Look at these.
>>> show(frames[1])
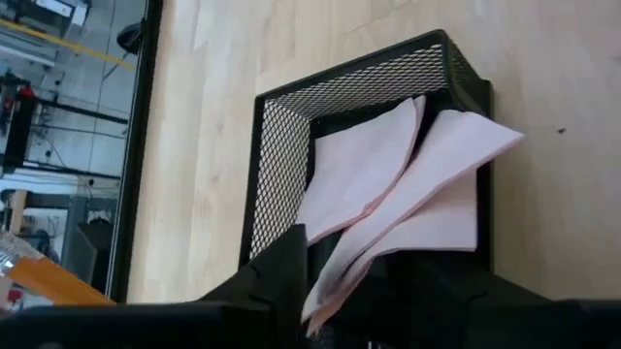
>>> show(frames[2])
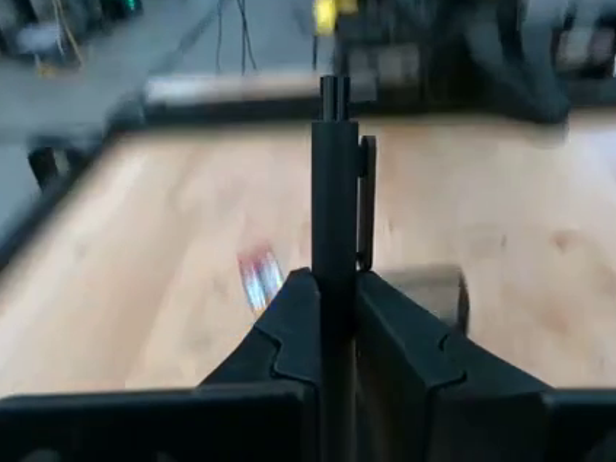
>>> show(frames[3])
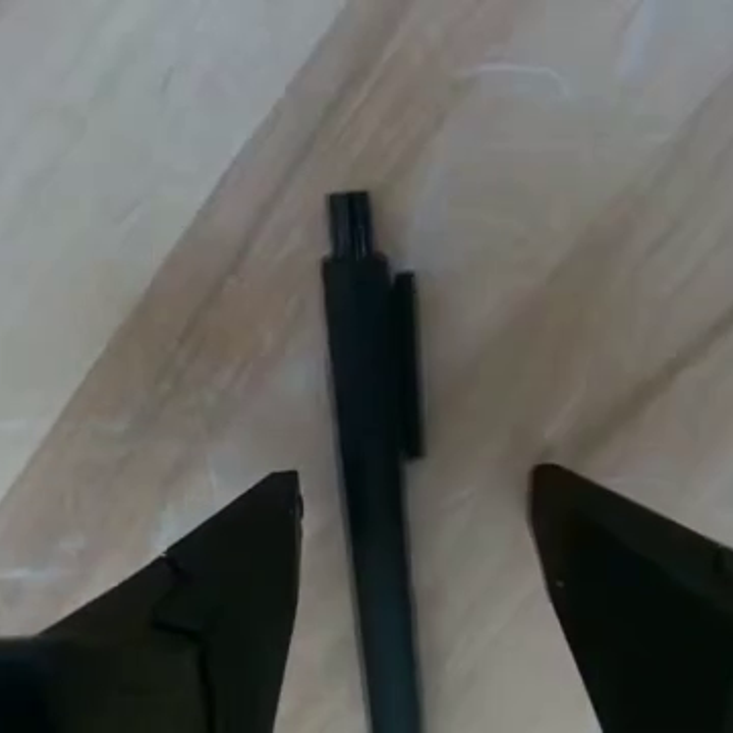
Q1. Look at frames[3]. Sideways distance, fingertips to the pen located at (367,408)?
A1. 0.7 cm to the left.

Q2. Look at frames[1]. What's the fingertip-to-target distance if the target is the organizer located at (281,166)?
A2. Looks like 6.5 cm.

